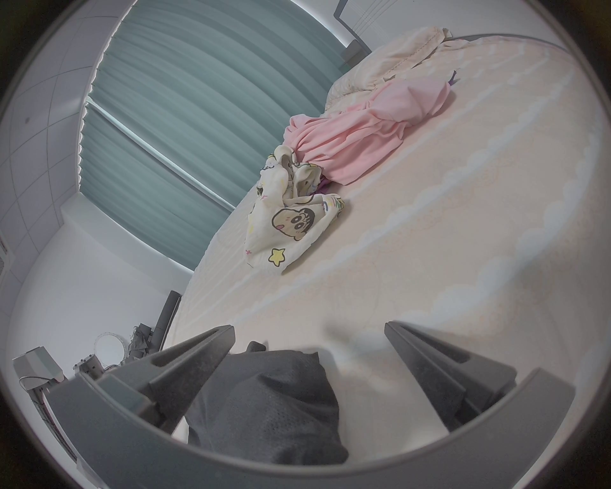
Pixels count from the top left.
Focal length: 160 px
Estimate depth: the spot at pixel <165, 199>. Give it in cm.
153.0 centimetres

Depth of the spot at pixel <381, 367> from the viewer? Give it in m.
0.076 metres

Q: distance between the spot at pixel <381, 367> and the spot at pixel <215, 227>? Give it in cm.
214.0 centimetres

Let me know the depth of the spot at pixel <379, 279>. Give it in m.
0.109 metres

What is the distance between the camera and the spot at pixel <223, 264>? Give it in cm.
51.3 centimetres

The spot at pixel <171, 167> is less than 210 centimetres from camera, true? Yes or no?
yes

